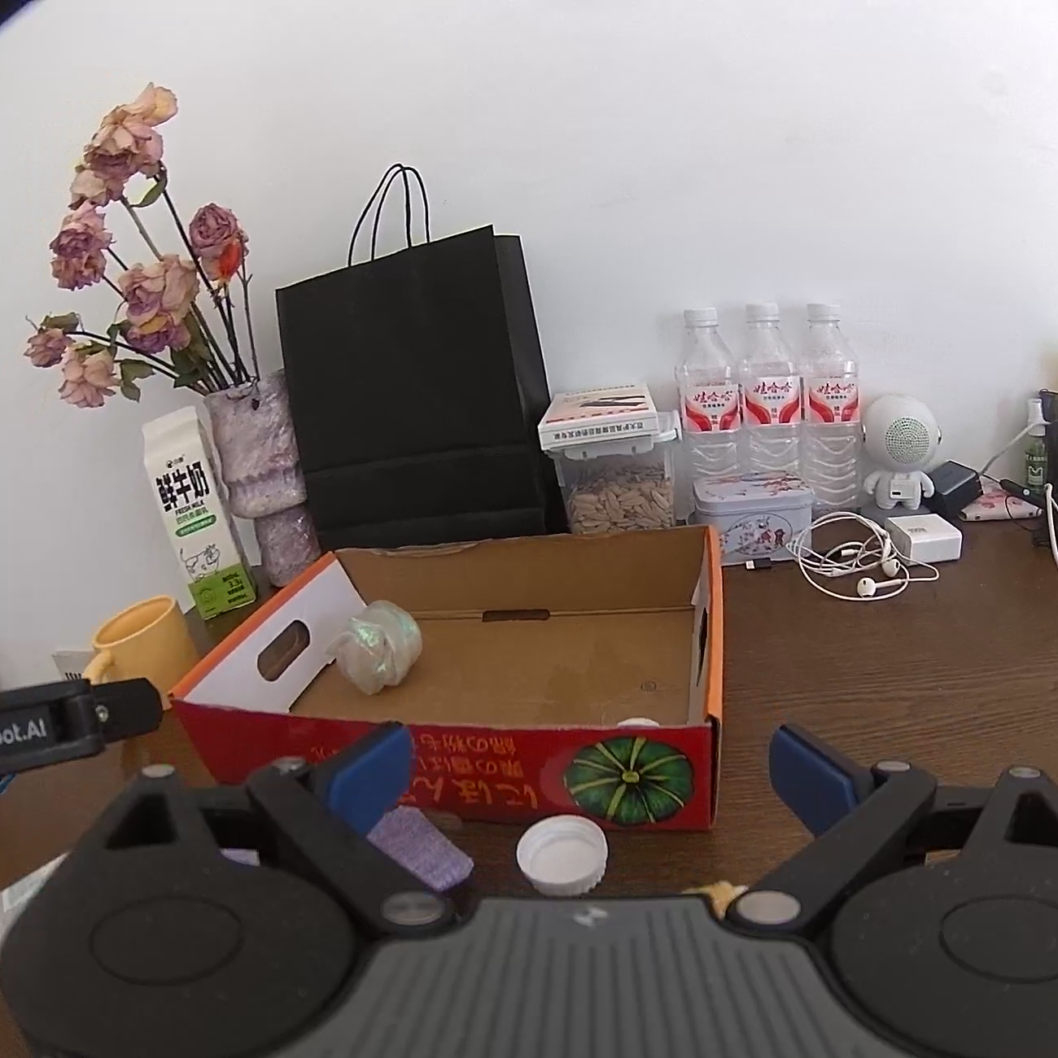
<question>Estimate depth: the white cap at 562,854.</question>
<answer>25.6 cm</answer>
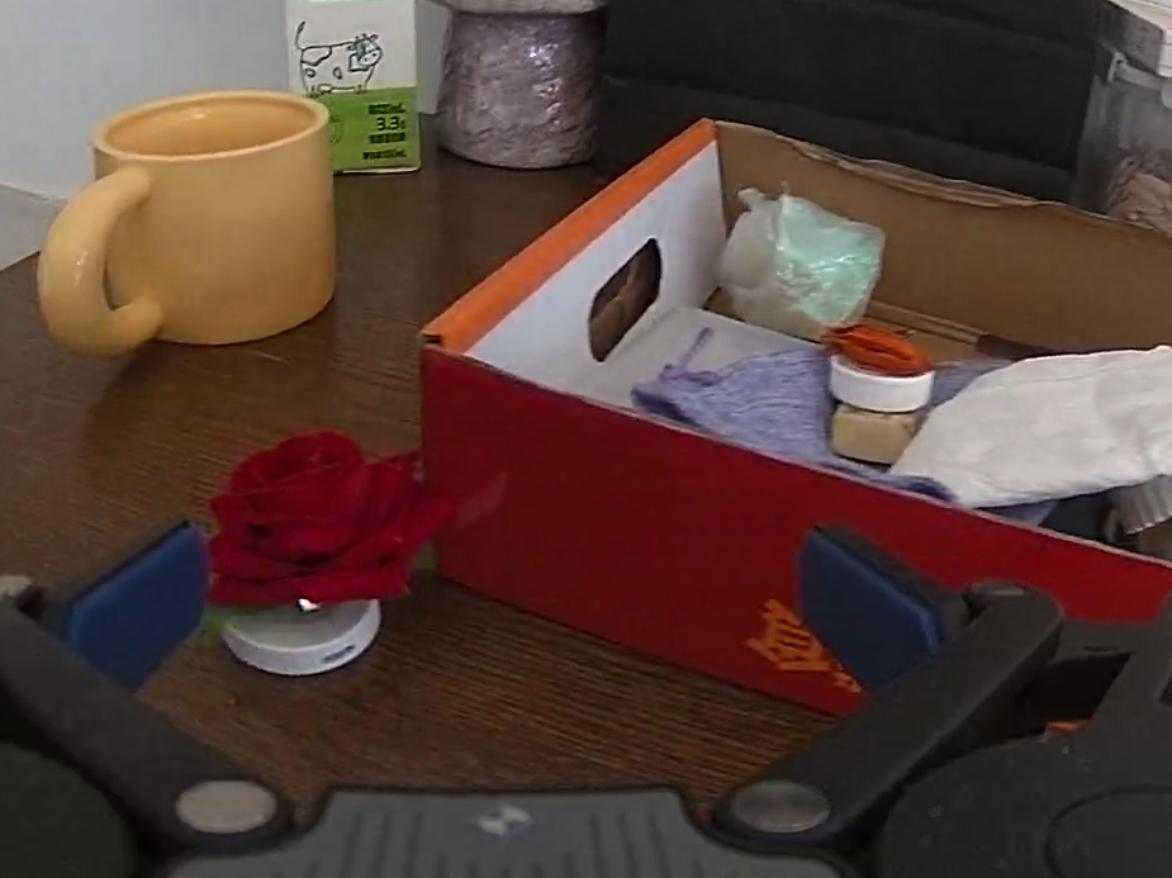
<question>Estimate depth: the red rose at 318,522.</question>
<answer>20.5 cm</answer>
